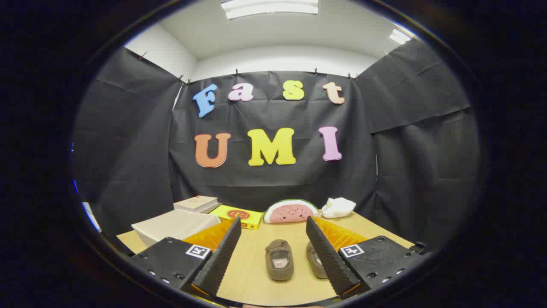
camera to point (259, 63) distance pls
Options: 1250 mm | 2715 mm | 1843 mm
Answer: 1250 mm
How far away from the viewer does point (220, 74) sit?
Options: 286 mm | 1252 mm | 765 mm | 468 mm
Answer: 1252 mm
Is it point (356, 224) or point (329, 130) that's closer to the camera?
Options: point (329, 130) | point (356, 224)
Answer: point (356, 224)
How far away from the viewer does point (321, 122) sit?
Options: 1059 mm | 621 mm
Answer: 1059 mm
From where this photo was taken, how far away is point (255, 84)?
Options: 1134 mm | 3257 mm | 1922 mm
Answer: 1134 mm
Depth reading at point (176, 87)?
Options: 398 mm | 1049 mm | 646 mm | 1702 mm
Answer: 1049 mm
